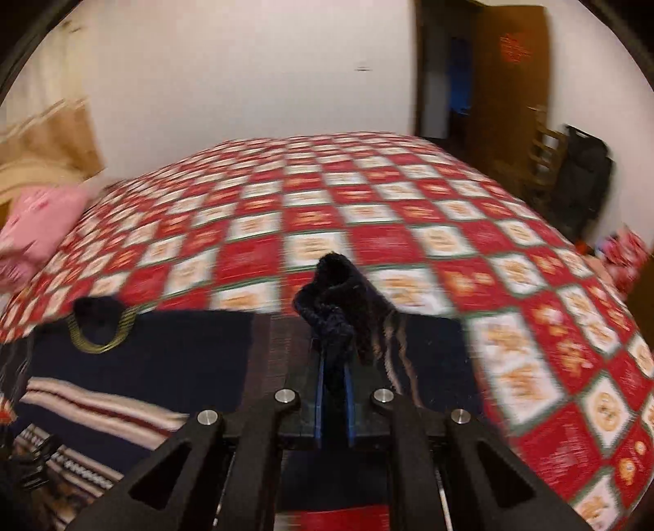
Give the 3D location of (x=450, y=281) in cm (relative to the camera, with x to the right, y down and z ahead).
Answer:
(15.3, 0.0, 29.2)

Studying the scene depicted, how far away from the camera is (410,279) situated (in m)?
0.296

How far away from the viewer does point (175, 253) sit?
37.6 cm

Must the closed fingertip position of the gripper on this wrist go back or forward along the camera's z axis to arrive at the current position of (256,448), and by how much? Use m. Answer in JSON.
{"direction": "back", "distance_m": 0.075}

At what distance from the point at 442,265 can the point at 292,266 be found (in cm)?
19.7

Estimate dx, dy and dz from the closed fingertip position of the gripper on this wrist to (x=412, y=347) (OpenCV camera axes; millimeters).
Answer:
(79, 28, 100)

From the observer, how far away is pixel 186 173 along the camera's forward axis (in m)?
0.736

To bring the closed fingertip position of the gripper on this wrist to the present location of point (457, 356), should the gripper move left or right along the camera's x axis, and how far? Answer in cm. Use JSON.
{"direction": "right", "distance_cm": 12.6}

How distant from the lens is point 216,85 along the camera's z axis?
1.183 meters

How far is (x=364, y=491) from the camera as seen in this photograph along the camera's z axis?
125 mm

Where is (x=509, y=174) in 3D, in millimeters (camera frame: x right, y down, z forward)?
(1290, -767, 1343)

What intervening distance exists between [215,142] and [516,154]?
232.8 centimetres

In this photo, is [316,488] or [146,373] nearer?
[316,488]

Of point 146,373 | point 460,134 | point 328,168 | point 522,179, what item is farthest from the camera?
point 460,134

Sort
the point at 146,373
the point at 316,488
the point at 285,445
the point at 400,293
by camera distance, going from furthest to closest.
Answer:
1. the point at 400,293
2. the point at 146,373
3. the point at 316,488
4. the point at 285,445

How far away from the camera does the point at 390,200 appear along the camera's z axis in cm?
46.1

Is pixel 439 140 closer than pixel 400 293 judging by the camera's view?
No

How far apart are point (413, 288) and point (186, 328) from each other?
0.850 ft

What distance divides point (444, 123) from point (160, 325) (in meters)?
4.274

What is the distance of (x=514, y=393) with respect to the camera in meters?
0.178

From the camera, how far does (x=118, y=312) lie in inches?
9.21

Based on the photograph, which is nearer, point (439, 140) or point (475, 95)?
point (475, 95)

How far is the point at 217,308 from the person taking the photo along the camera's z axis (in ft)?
0.896

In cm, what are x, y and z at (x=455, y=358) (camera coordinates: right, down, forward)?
(12.5, 7.6, 21.9)

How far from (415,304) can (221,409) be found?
0.224m

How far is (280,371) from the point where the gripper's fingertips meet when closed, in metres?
0.100

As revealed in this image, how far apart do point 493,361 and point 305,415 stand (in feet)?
0.745
